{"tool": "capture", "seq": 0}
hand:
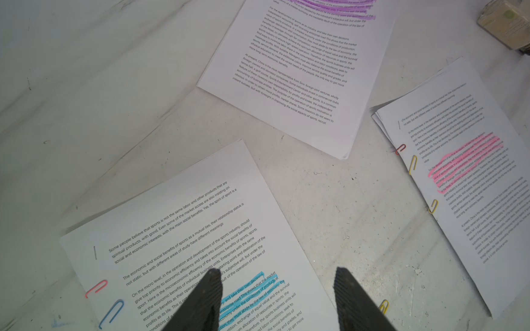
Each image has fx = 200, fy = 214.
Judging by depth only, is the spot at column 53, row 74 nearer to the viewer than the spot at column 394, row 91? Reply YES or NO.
YES
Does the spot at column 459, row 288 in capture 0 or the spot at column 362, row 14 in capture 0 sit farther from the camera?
the spot at column 362, row 14 in capture 0
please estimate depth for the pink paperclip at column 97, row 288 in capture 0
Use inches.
about 8.6 inches
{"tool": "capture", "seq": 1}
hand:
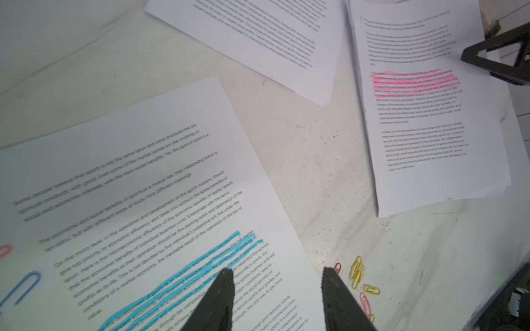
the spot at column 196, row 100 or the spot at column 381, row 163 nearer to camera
the spot at column 196, row 100
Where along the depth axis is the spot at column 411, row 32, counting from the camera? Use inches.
about 12.8 inches
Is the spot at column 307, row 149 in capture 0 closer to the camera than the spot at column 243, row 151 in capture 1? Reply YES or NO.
NO
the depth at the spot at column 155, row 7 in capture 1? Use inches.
about 7.8 inches
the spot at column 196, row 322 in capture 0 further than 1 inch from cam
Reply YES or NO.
YES
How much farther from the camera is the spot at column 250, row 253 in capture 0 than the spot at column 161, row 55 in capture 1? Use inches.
1.7 inches
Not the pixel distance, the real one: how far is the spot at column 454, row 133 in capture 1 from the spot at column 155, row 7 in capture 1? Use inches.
about 18.4 inches
